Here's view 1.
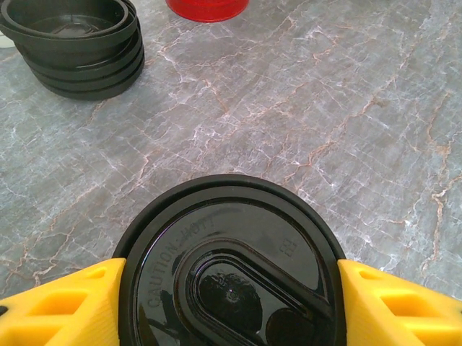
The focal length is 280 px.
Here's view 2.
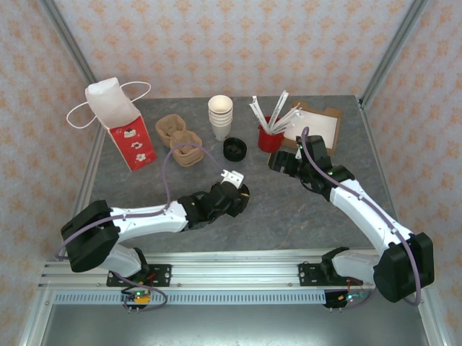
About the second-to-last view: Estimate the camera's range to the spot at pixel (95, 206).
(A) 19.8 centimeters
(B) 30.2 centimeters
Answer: (A) 19.8 centimeters
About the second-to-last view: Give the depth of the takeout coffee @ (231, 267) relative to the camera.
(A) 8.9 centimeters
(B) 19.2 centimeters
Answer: (A) 8.9 centimeters
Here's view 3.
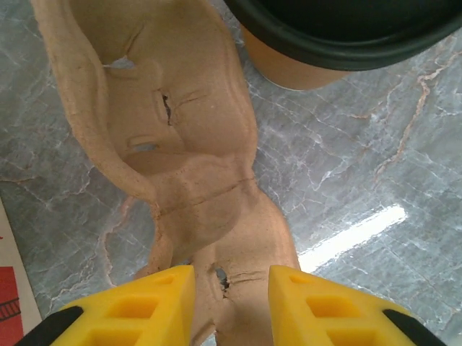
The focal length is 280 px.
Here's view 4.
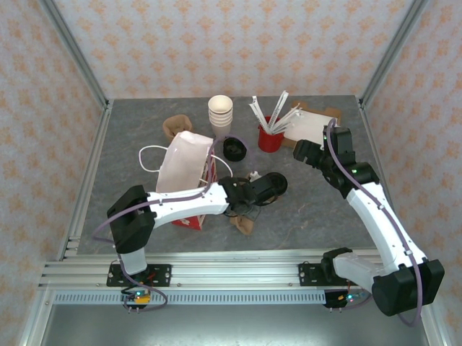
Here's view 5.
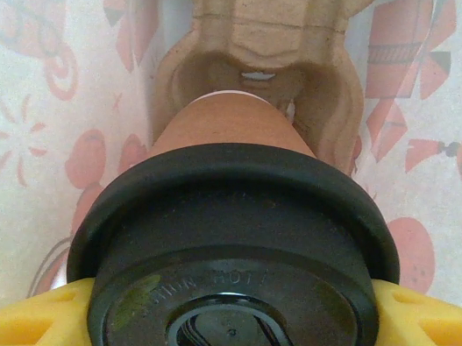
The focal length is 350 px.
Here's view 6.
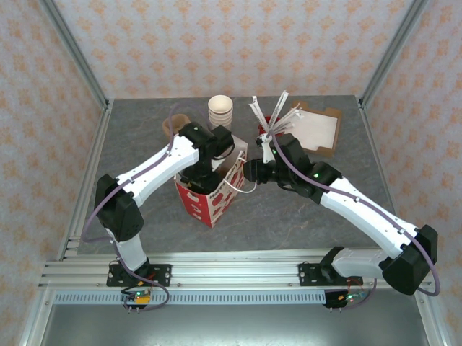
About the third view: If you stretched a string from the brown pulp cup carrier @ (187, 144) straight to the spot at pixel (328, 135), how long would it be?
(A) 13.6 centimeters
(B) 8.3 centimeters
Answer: (B) 8.3 centimeters
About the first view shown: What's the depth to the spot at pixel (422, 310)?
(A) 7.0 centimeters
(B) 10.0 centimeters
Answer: (A) 7.0 centimeters
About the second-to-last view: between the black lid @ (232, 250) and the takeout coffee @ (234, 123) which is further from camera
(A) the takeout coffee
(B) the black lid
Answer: (A) the takeout coffee
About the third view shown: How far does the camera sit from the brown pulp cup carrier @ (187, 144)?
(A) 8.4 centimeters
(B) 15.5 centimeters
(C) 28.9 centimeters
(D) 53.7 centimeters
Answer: (B) 15.5 centimeters
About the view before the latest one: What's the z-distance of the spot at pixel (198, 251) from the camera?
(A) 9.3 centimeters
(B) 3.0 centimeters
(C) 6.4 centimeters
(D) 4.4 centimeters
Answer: (C) 6.4 centimeters
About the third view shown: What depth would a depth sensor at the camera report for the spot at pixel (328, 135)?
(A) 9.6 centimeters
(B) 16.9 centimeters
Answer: (B) 16.9 centimeters
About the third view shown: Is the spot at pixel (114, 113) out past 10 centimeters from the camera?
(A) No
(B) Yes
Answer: (B) Yes
